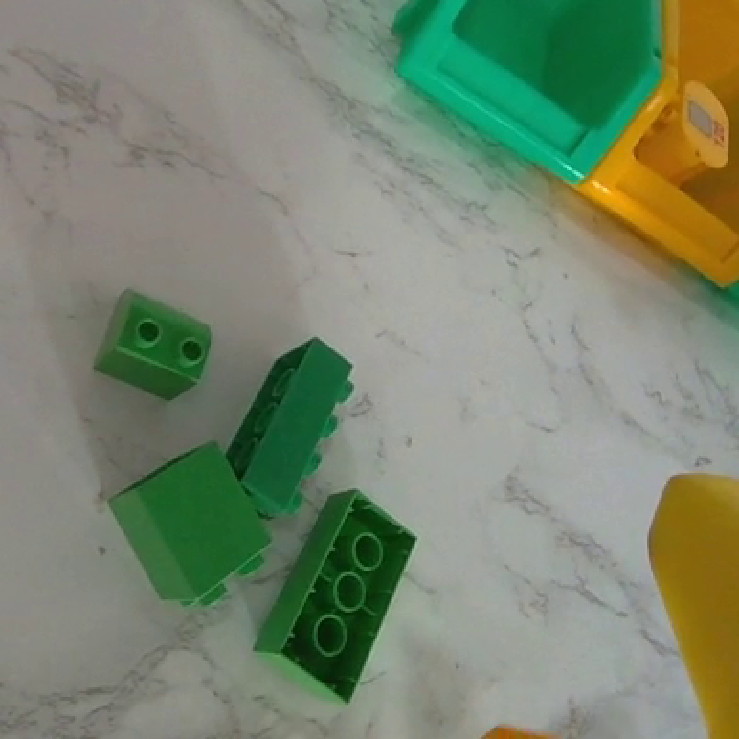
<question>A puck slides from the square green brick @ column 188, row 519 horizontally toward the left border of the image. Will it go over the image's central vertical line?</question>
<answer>No</answer>
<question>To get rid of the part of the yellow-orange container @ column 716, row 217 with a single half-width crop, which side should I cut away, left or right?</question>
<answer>Right</answer>
